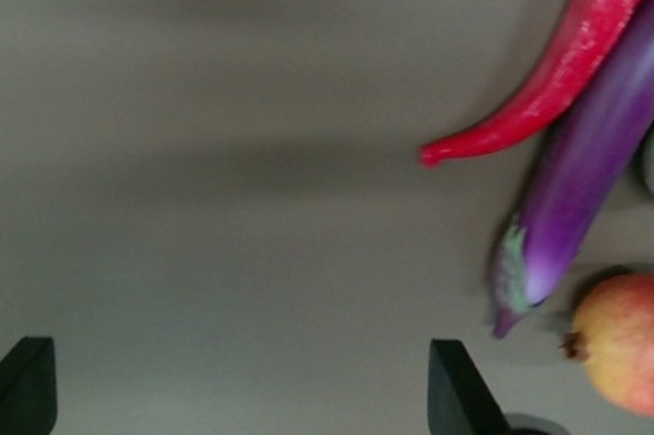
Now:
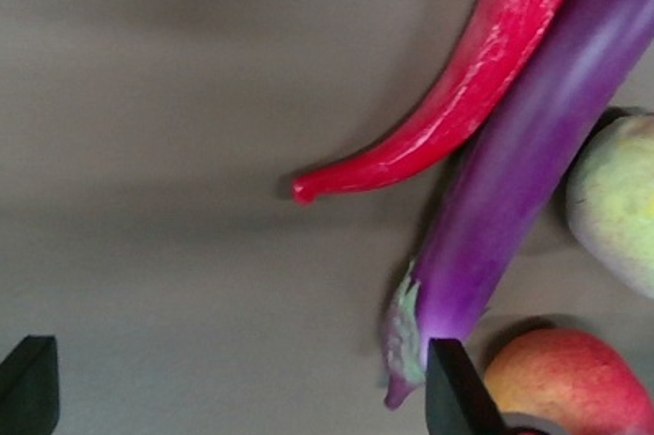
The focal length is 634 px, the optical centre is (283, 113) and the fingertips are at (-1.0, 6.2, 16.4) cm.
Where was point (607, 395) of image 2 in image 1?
out of view
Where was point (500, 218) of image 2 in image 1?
[591, 174]
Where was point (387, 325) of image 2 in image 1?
[495, 267]
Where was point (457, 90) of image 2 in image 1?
[554, 73]
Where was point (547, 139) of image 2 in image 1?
[627, 110]
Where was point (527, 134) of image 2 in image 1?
[612, 107]
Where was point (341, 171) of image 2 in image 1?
[459, 141]
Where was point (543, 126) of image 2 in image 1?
[625, 100]
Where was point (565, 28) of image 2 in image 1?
[641, 22]
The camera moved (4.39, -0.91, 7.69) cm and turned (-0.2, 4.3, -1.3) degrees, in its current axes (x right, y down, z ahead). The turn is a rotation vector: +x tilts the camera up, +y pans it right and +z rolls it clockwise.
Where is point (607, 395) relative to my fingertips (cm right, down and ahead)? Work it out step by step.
In image 1: out of view, so can't triangulate
Estimated depth ≈ 27.9 cm
Right of the camera ≈ 14.4 cm
Down from the camera ≈ 12.6 cm
From the fingertips = (right, down, depth) - fingertips = (14.4, 12.6, 27.9) - (-1.0, 6.2, 16.4) = (15.4, 6.4, 11.5) cm
Between the fingers? no
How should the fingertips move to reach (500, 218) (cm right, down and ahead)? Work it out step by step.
In image 1: (591, 174)
Lens distortion: small
With the camera's turn undone = (591, 174) rotated by (0.2, -4.3, 1.3) degrees = (533, 176)
Disparity in y = 176 - 218 = -42 px
Pixels from centre = 176 - 113 = 63 px
Depth = (focal length * move down - pixels from centre * move ahead) / disparity = (634 * (-0.91) - 63 * 7.69) / (-42) = (-576.94 - 484.47) / (-42) = -1061.41 / (-42) = 25.3 cm
Right of the camera = (x - centre x) * depth / focal length = (500 - 283) * 25.3 / 634 = 8.7 cm
Down from the camera = (y - centre y) * depth / focal length = (218 - 113) * 25.3 / 634 = 4.2 cm
From the fingertips = (right, down, depth) - fingertips = (8.7, 4.2, 25.3) - (-1.0, 6.2, 16.4) = (9.7, -2.0, 8.9) cm
Between the fingers? no
